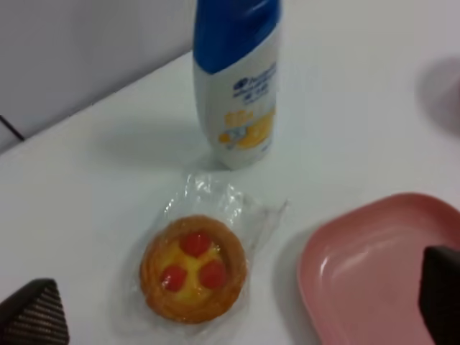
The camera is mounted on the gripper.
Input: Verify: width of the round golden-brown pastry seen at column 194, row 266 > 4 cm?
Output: yes
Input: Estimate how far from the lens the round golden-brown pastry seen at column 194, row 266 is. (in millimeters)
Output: It's roughly 284 mm from the lens.
